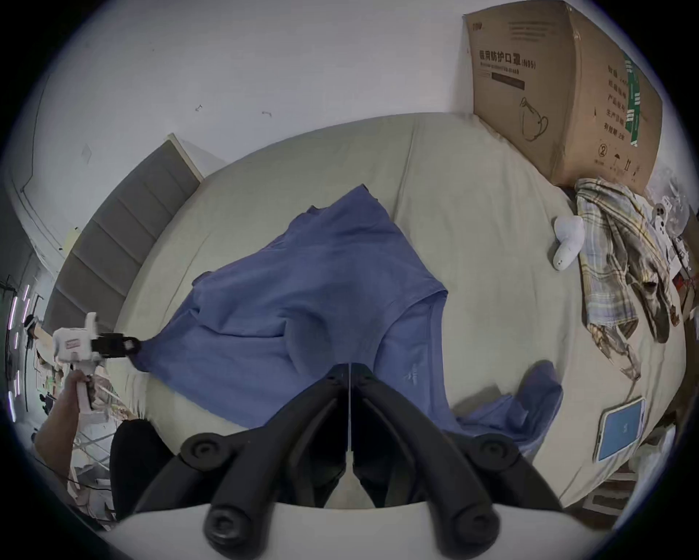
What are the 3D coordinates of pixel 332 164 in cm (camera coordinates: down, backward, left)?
(-30.8, -49.8, 4.4)

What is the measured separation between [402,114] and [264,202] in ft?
2.310

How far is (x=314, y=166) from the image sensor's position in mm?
523

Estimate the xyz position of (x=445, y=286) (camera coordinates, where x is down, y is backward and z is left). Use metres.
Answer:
(0.008, -0.247, -0.122)

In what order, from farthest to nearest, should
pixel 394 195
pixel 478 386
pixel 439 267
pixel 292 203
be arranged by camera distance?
1. pixel 292 203
2. pixel 394 195
3. pixel 439 267
4. pixel 478 386

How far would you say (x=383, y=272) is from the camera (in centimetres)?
26.1

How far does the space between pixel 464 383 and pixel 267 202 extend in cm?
53.6

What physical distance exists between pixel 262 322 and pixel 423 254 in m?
0.249

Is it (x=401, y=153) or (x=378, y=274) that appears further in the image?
(x=401, y=153)

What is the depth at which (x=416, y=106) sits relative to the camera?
64.9cm

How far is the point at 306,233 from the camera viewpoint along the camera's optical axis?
30.5cm

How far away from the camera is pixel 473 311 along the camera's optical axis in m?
0.220

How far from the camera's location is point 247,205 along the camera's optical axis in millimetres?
502

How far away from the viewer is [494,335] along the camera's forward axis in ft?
0.648

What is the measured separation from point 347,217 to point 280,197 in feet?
0.842

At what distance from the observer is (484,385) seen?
173 mm

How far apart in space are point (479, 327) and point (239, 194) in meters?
0.704

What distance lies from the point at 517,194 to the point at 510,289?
23.6cm

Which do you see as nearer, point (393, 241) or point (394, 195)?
point (393, 241)

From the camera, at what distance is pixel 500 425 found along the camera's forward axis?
0.139 meters

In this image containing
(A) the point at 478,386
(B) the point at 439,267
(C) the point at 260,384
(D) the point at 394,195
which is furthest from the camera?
(D) the point at 394,195

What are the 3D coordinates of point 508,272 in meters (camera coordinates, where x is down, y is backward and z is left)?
(-0.011, -0.231, -0.220)
